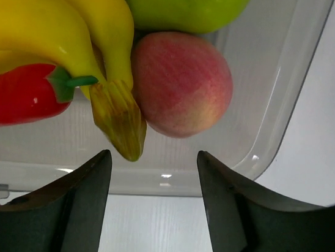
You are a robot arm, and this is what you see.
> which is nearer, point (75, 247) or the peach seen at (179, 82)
Should be point (75, 247).
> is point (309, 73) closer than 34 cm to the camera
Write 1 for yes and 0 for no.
1
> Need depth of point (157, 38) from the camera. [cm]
It's roughly 15.7 cm from the lens.
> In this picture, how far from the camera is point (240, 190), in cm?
About 8.7 cm from the camera.
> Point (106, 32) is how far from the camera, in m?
Point (106, 32) sits about 0.141 m away.
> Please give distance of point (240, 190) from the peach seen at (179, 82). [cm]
Straight line: 7.9 cm.
